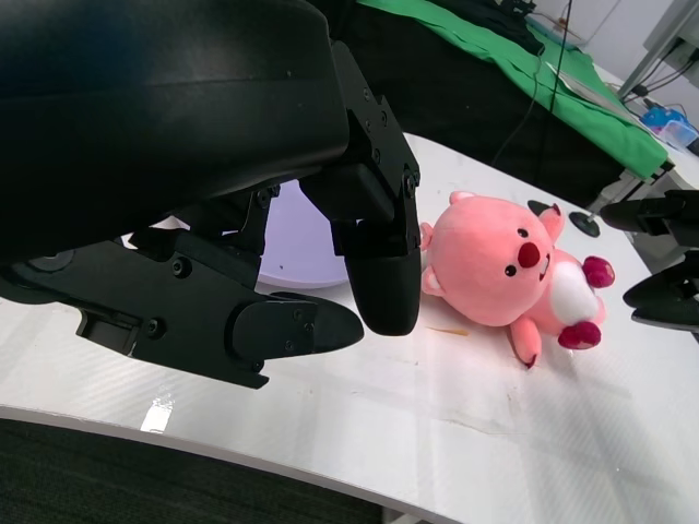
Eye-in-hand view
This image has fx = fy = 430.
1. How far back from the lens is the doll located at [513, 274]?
About 36.9 centimeters.
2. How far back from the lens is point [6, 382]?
About 22.6 centimeters.
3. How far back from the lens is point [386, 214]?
About 12.8 centimeters.
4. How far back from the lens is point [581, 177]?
About 113.7 centimeters.
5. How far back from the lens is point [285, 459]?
About 26.1 centimeters.
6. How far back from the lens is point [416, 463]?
About 29.6 centimeters.
